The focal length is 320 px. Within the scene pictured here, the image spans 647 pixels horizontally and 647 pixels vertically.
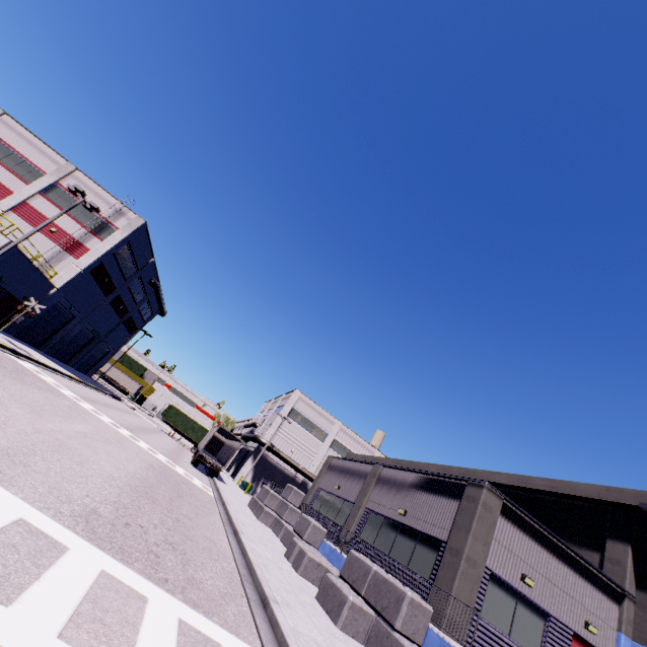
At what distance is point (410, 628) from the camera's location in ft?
29.6

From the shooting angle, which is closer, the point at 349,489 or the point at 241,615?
the point at 241,615

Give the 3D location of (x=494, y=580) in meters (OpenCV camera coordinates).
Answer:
(6.30, 9.49, 11.94)

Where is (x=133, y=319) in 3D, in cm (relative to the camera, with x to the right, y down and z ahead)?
(-2774, -44, 4739)

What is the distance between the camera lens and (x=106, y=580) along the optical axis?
15.5 feet

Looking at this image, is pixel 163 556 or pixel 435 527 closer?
pixel 163 556

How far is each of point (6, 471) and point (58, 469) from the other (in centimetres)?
190

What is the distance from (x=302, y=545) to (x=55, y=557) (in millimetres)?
12343

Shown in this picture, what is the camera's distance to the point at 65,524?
5.39 metres

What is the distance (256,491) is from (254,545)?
34661mm

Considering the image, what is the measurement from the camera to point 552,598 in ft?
40.7

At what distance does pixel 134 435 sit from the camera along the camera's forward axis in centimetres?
2198

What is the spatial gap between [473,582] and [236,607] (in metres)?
8.86

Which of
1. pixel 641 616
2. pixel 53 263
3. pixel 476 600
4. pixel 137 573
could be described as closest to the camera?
pixel 137 573

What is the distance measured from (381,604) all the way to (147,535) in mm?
7278

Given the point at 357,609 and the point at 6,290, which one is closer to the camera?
the point at 357,609

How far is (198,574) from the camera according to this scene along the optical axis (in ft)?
23.4

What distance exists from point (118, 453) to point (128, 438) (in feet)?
21.5

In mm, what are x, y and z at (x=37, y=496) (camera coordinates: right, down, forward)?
(-4991, 3023, 5653)

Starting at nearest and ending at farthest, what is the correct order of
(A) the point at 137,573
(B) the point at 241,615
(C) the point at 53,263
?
(A) the point at 137,573 → (B) the point at 241,615 → (C) the point at 53,263

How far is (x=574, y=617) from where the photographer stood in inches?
493

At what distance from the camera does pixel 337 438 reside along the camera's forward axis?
49534 mm

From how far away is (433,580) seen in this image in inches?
475
